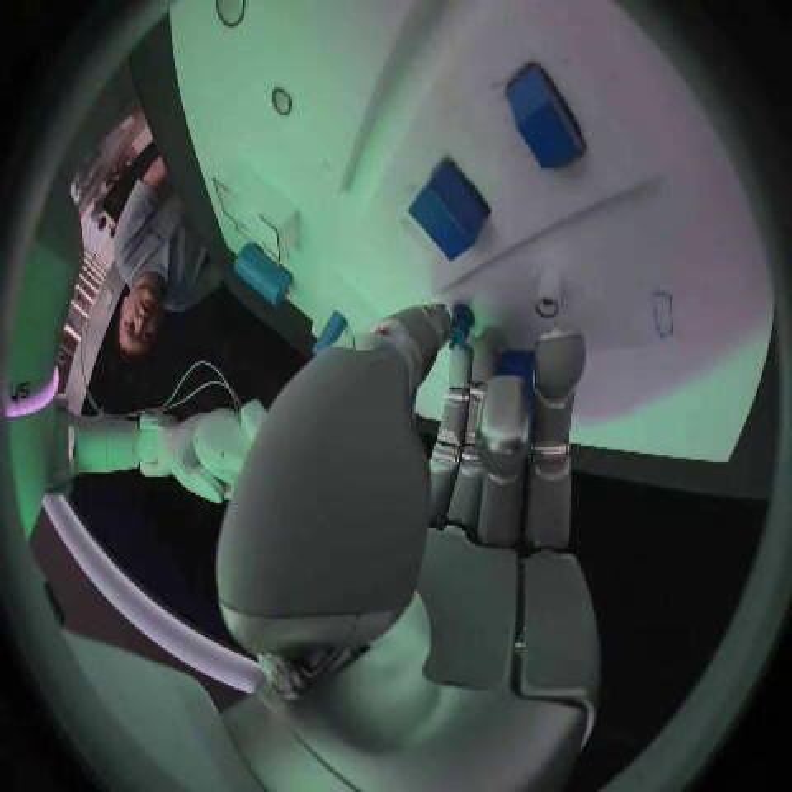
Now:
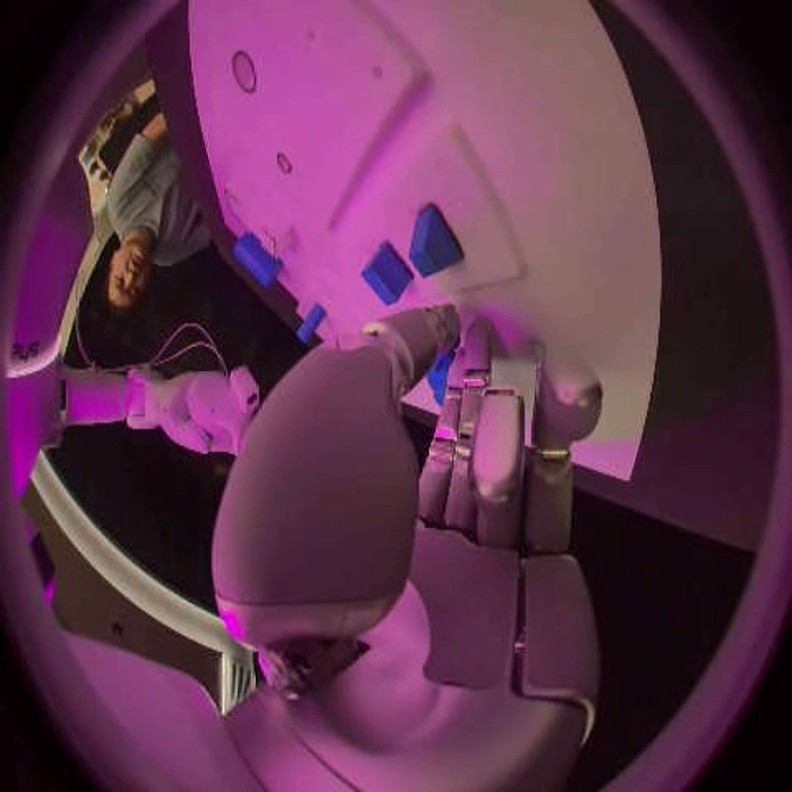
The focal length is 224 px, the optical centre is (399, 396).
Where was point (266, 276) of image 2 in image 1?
[272, 291]
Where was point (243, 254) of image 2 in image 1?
[245, 270]
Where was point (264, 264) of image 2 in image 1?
[269, 276]
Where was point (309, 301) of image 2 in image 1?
[325, 313]
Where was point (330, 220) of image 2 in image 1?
[348, 168]
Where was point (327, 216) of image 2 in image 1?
[343, 164]
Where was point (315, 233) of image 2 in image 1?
[327, 207]
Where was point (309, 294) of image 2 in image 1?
[324, 304]
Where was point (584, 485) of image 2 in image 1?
[659, 482]
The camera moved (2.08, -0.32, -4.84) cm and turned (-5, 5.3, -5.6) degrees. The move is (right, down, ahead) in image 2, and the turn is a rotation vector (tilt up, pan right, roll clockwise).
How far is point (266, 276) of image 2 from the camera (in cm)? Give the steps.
Same point in image 1: (272, 291)
Lens distortion: too large to triangulate
Depth by eye ~ 23.0 cm
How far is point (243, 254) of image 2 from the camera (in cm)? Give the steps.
Same point in image 1: (245, 270)
Lens distortion: too large to triangulate
Depth by eye ~ 21.0 cm
